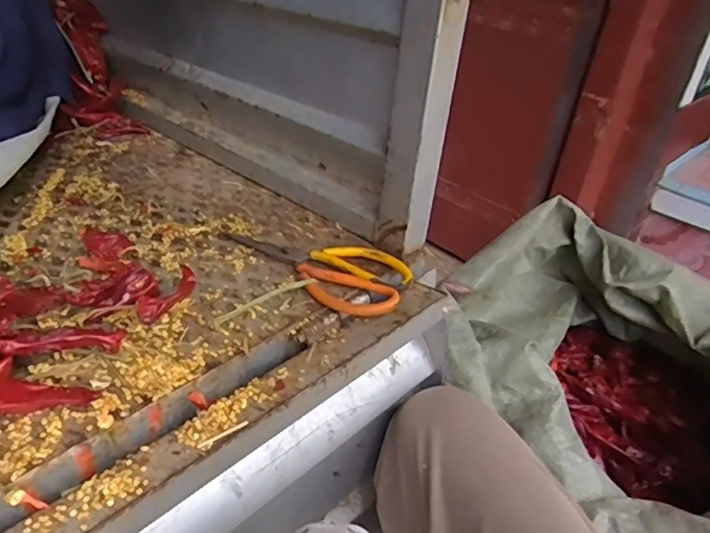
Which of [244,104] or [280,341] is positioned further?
[244,104]

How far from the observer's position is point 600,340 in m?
0.94

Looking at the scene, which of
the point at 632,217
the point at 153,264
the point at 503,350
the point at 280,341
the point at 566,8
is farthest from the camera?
the point at 632,217

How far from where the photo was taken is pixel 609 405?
32.54 inches

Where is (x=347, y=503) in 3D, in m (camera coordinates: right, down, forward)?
(-0.008, 0.236, 0.550)

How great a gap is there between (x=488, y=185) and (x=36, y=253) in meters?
1.09

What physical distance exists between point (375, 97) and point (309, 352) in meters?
0.27

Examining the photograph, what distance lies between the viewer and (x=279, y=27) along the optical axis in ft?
1.89

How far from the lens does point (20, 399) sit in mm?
343

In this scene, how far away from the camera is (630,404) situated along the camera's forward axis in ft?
2.71

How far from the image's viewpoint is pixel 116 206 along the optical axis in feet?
1.98

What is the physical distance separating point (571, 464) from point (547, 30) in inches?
32.17

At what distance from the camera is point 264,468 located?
16.85 inches

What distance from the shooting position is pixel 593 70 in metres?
1.13

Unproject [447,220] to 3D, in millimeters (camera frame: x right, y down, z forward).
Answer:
(249, -124, 1513)

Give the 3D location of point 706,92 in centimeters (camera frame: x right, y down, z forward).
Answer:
(70.3, -34.9, 115.8)

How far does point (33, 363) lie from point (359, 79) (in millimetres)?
388

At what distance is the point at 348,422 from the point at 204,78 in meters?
0.48

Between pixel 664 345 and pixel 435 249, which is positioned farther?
pixel 435 249

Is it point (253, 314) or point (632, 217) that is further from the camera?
point (632, 217)

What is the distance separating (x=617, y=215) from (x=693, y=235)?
0.16 m

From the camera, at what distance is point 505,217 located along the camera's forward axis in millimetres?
1406

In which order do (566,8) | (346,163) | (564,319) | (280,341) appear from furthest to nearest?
(566,8)
(564,319)
(346,163)
(280,341)
